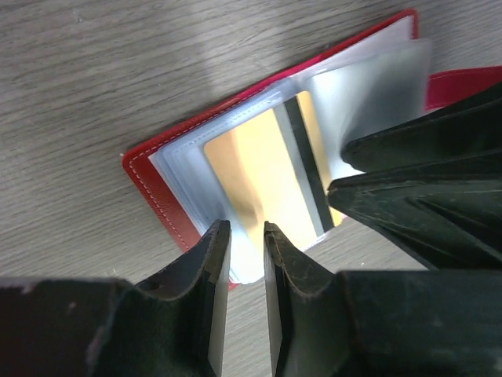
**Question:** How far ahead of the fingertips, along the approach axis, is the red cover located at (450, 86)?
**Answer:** Approximately 68 millimeters.

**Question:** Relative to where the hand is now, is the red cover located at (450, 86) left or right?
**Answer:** Right.

